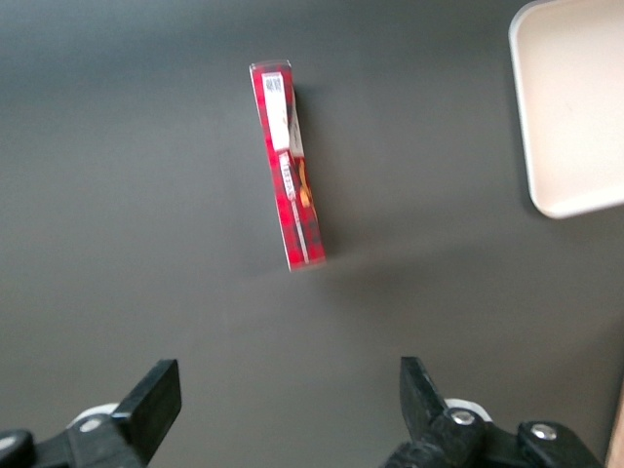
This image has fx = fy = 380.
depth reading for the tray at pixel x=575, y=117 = 0.491 m
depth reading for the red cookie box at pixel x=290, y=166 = 0.397 m
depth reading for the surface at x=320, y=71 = 0.473 m
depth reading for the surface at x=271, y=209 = 0.503 m
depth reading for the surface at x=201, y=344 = 0.533 m
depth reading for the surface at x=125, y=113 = 0.475 m
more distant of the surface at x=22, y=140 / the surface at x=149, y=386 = the surface at x=22, y=140
